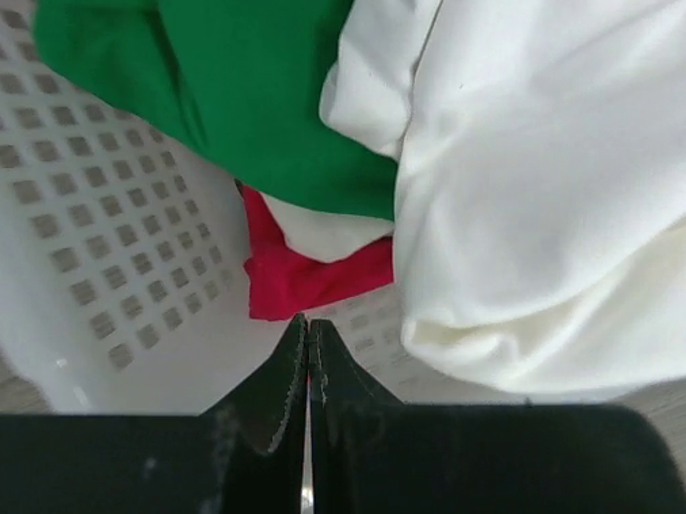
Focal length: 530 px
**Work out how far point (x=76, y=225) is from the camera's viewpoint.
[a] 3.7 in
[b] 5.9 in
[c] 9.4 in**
[b]

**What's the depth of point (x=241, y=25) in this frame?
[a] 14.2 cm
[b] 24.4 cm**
[a]

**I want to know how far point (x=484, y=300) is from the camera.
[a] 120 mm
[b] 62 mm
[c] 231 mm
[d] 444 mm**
[a]

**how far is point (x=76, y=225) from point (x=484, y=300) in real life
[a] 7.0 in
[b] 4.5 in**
[b]

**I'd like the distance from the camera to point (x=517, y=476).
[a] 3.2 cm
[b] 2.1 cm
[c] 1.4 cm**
[a]

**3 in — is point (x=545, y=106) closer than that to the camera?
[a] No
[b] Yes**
[a]

